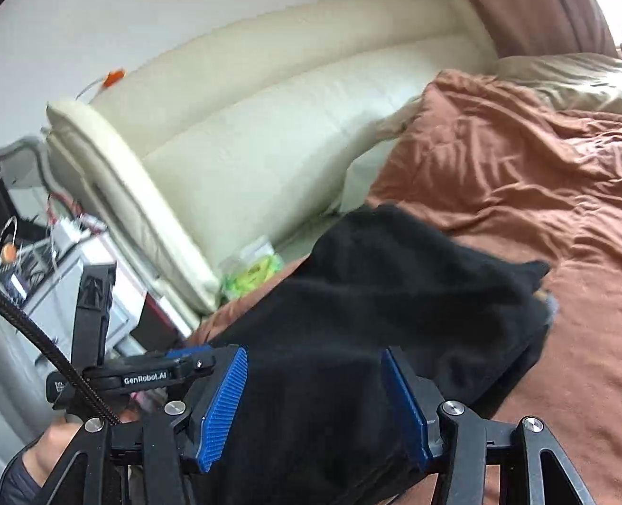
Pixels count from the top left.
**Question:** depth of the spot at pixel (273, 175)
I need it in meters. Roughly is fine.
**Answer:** 0.76 meters.

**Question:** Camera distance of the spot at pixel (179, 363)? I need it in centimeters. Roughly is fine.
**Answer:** 20 centimeters.

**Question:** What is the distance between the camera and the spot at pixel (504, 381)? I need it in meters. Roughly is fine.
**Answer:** 0.14 meters.

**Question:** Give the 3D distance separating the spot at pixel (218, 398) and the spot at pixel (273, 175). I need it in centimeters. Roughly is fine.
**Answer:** 72 centimeters.

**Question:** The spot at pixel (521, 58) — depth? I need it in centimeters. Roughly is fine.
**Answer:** 70 centimeters.

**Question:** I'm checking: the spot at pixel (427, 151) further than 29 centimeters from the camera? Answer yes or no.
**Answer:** Yes.

